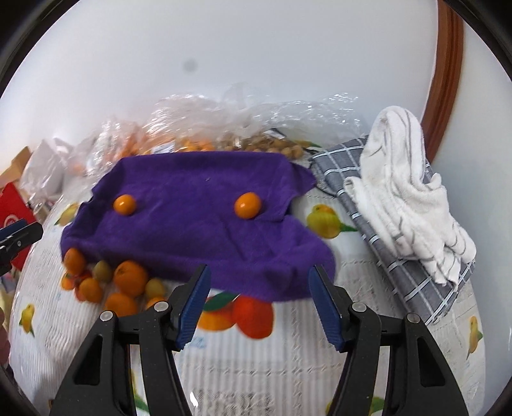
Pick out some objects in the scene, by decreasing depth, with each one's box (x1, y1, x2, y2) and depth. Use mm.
purple towel: [61, 152, 335, 302], 263 mm
orange fruit: [234, 192, 262, 219], 248 mm
orange fruit: [113, 194, 137, 216], 247 mm
white towel: [344, 106, 476, 286], 188 mm
orange fruit: [232, 295, 274, 339], 182 mm
orange fruit: [197, 302, 235, 331], 180 mm
gray plaid cloth: [311, 138, 474, 324], 176 mm
orange fruit: [113, 260, 149, 298], 170 mm
orange fruit: [104, 293, 138, 317], 151 mm

